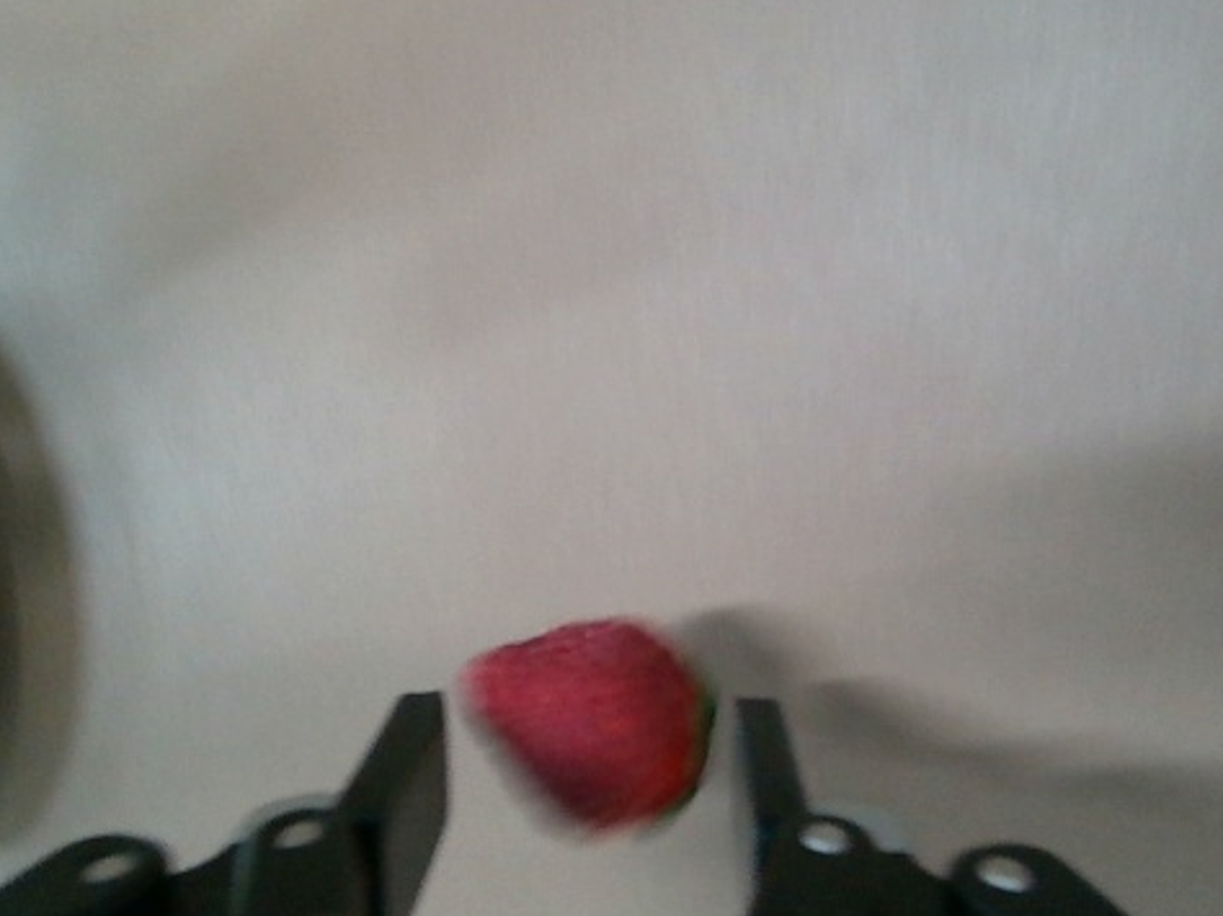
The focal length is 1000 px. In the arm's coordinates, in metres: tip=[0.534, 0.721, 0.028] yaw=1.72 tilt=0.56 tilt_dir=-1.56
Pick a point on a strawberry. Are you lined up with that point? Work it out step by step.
Strawberry: pixel (592, 705)
Going straight down, the gripper lands at: (593, 751)
Offset right in the image ≈ 0.004 m
Offset up in the image ≈ 0.011 m
Image right, in the arm's axes = (cos(yaw), sin(yaw)) = (cos(1.72), sin(1.72)) = (-0.149, 0.989)
Image up, in the arm's axes = (-sin(yaw), cos(yaw)) = (-0.989, -0.149)
Move = offset right × image right + offset up × image up = 0.004 × (-0.149, 0.989) + 0.011 × (-0.989, -0.149) = (-0.011, 0.002) m
New position = tip + move = (0.534, 0.721) + (-0.011, 0.002) = (0.523, 0.723) m
Distance to move = √((-0.011)² + 0.002²) = 0.011 m
Lined up (within 0.02 m)? 0.011 < 0.02, so yes
